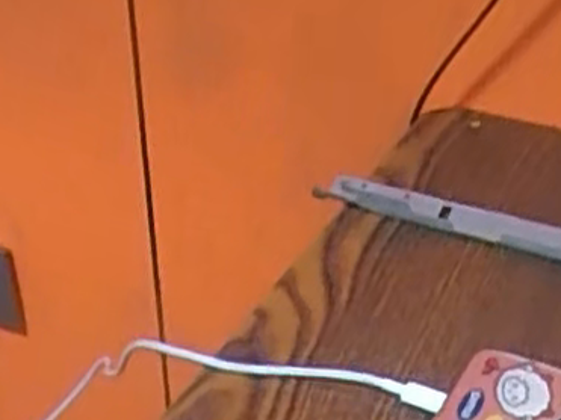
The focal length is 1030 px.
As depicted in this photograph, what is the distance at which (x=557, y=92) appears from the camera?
565 mm

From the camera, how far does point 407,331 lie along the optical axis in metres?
0.424

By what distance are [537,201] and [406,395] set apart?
0.202m

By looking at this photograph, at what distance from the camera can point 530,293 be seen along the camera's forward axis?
1.468ft

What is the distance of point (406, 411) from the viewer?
39.7cm

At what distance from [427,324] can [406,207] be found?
9.0cm

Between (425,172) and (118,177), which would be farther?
(118,177)

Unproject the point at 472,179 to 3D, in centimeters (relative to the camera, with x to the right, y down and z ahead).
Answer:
(10.8, -1.7, 57.4)

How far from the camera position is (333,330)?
42.9cm

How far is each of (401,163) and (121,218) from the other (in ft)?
1.195

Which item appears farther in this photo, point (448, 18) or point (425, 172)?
point (448, 18)

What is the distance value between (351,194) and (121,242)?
0.417 m

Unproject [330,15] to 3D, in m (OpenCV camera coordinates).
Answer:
(0.032, -0.123, 0.660)

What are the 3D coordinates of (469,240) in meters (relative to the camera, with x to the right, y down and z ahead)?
(0.089, 0.015, 0.483)

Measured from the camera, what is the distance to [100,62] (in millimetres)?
771

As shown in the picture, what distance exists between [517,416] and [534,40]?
0.721 ft

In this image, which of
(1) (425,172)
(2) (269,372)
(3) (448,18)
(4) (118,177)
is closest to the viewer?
(2) (269,372)

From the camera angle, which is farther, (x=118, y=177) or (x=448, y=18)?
(x=118, y=177)

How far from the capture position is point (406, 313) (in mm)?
435

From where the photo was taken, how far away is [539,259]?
1.535ft

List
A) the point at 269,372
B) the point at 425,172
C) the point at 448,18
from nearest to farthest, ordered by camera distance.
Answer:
the point at 269,372 → the point at 425,172 → the point at 448,18

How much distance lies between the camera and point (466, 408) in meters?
0.380

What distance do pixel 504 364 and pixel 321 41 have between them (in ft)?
1.247
